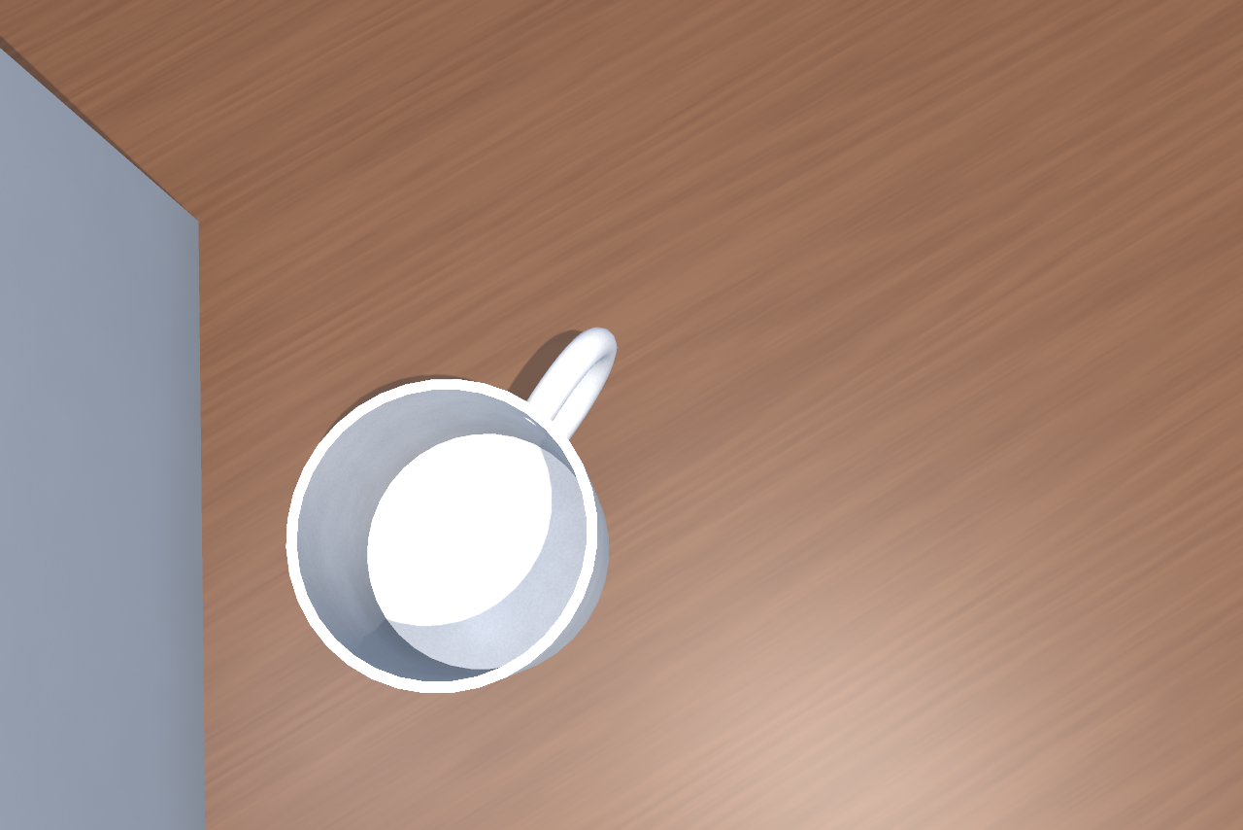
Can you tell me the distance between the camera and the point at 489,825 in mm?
361

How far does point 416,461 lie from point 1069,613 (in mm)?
232

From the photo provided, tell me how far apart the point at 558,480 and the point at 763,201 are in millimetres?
128

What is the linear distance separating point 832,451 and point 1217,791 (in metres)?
0.167

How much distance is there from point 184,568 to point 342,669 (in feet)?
0.208

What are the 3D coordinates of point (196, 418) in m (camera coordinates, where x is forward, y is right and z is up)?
(0.386, -0.153, -0.001)

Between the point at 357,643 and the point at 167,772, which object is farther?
the point at 167,772

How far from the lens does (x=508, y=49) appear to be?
41.4cm

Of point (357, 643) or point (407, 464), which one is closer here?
point (357, 643)

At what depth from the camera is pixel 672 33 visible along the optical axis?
0.413 m

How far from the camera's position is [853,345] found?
1.273 feet

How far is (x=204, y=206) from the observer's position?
0.405m

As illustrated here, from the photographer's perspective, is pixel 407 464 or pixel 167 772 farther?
pixel 407 464

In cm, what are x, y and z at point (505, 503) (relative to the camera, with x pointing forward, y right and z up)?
(37.7, -4.1, -3.1)

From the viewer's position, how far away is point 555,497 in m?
0.377

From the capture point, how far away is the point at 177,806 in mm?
344

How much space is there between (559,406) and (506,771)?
13.3cm

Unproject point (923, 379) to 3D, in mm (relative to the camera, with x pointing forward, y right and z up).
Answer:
(385, 108, 13)

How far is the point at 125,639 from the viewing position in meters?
0.320

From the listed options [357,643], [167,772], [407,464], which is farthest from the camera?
[407,464]

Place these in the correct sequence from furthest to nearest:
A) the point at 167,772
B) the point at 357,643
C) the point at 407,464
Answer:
the point at 407,464
the point at 167,772
the point at 357,643

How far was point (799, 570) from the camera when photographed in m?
0.374

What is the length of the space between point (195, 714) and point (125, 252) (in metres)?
0.155
